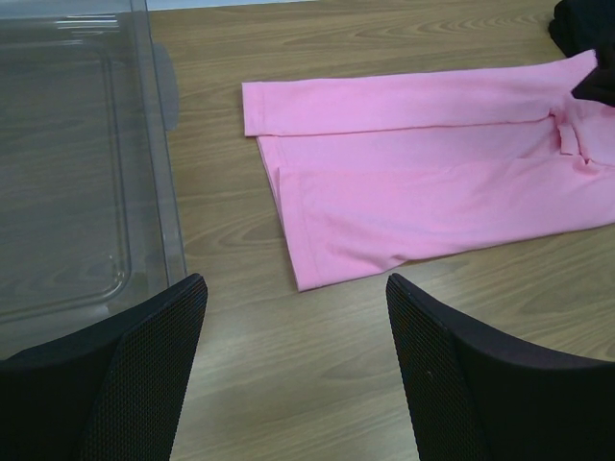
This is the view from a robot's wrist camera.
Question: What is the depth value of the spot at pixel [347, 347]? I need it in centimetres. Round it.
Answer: about 35 centimetres

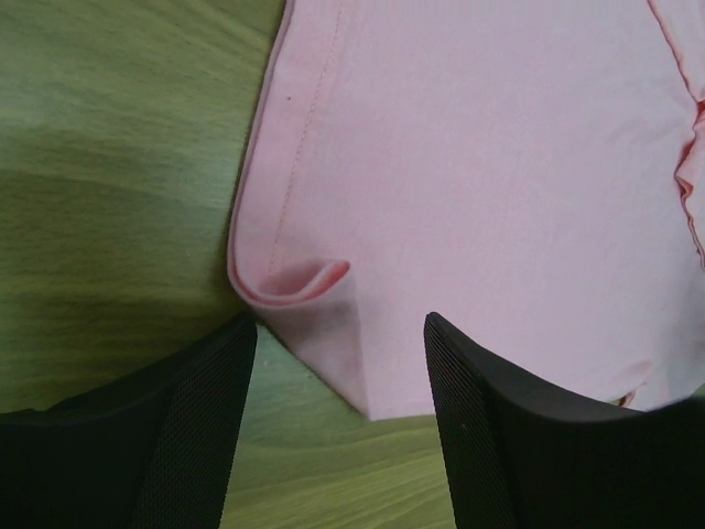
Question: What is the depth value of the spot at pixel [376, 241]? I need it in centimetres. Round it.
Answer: about 18 centimetres

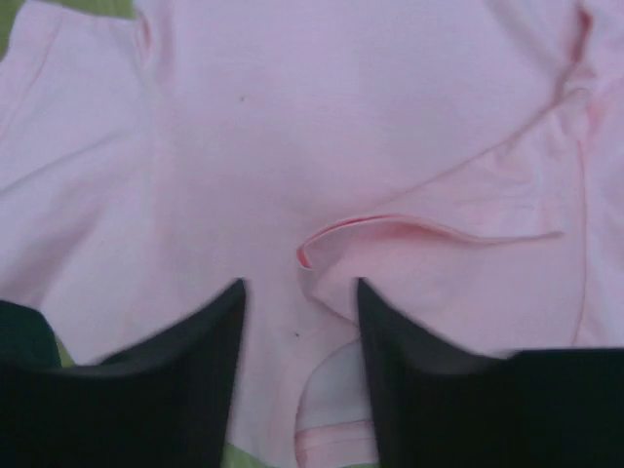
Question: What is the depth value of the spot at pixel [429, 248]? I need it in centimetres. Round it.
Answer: about 22 centimetres

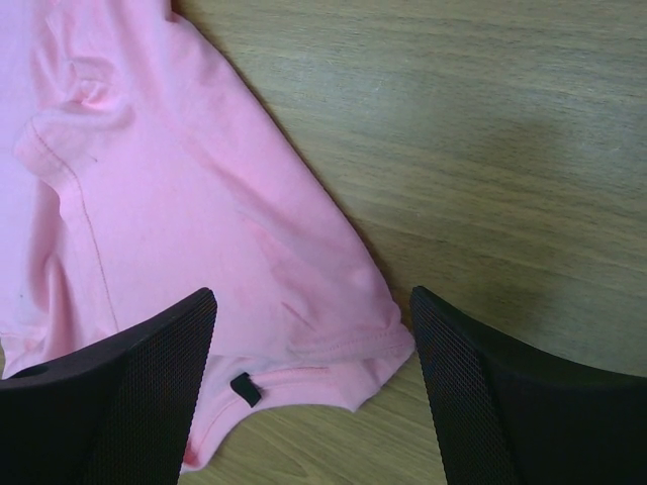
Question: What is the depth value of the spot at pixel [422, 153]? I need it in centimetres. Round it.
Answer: about 17 centimetres

